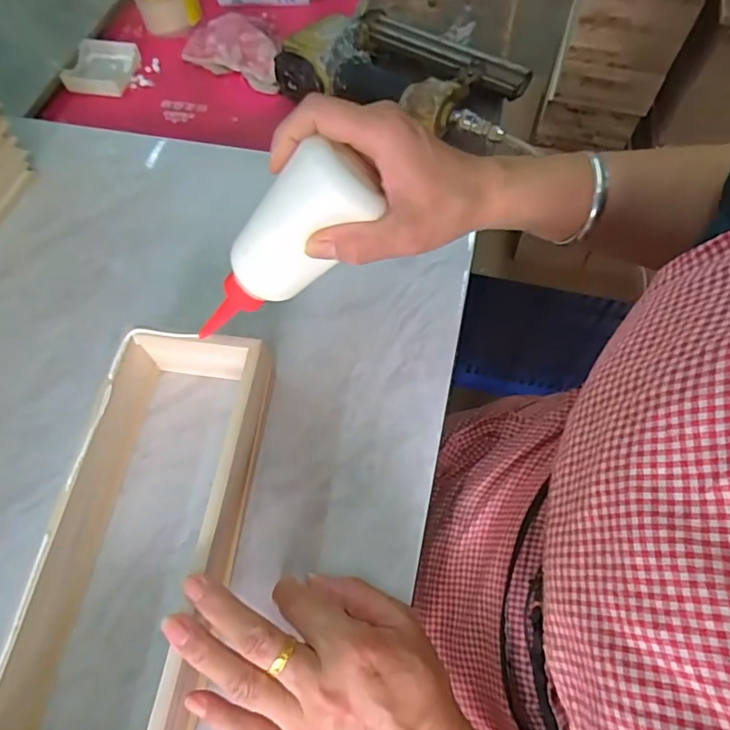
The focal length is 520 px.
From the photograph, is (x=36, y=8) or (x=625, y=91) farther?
(x=36, y=8)

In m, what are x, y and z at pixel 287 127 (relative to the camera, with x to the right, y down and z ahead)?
(-0.042, -0.131, 0.288)

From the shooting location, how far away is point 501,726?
1.054 ft

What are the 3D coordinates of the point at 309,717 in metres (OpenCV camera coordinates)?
(-0.028, 0.179, 0.266)

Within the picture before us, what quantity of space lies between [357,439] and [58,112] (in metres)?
0.55

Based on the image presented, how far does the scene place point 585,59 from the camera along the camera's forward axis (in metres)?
0.54

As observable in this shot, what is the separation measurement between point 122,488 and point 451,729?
0.27 metres

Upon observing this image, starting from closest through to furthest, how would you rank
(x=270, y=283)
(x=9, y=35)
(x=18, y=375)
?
(x=270, y=283) < (x=18, y=375) < (x=9, y=35)

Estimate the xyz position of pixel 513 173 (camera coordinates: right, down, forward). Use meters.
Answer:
(0.090, -0.116, 0.316)

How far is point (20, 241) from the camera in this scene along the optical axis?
500mm

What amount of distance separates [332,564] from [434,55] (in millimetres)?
543

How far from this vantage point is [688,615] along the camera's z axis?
15.2 cm

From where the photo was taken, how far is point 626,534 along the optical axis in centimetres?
17.5

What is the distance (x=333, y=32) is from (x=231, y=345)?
39.7 centimetres

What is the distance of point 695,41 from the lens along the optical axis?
0.50 m

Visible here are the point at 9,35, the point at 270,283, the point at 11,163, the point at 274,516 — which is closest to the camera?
the point at 270,283

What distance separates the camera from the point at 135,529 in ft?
1.21

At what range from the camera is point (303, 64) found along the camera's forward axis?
1.804ft

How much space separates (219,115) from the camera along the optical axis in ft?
1.97

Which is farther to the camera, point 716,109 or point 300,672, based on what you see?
point 716,109

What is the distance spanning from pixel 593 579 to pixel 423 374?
0.24 metres

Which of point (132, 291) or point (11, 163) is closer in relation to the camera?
point (132, 291)

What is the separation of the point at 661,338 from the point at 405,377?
0.756 ft
